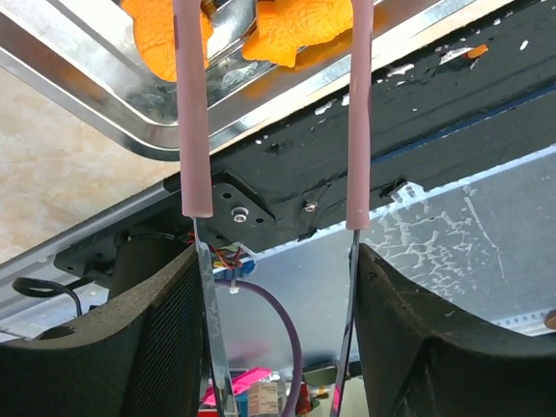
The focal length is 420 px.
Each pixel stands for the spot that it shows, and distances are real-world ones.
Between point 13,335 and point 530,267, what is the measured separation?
61.1 cm

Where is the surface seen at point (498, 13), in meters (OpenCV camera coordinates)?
(0.111, -0.097, 0.205)

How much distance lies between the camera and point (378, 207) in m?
0.326

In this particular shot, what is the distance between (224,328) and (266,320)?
0.183 feet

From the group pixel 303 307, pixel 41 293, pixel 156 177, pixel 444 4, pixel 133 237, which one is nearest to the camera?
pixel 444 4

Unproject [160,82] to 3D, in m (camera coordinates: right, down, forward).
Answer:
(-0.064, -0.069, 0.227)

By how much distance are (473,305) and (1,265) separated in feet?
1.695

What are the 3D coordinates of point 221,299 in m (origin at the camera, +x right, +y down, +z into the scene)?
(-0.062, 0.099, 0.457)

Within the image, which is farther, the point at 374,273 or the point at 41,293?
the point at 41,293

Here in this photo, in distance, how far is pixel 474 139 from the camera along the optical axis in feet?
0.887

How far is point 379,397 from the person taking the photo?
4.13 inches

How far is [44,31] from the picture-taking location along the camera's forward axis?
199 millimetres

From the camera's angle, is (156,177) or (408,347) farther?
(156,177)

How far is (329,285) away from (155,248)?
0.654 ft

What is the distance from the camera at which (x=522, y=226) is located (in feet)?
1.193

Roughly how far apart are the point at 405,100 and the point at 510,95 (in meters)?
0.063

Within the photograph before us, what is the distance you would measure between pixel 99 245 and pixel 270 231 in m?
0.142

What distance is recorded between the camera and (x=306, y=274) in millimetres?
421

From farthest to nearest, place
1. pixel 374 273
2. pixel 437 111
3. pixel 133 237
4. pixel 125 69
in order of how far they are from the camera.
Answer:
1. pixel 133 237
2. pixel 437 111
3. pixel 125 69
4. pixel 374 273

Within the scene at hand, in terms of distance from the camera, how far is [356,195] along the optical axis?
133 mm

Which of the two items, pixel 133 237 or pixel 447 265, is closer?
pixel 133 237

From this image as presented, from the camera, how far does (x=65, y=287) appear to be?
14.94 inches

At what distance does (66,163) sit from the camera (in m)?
0.278
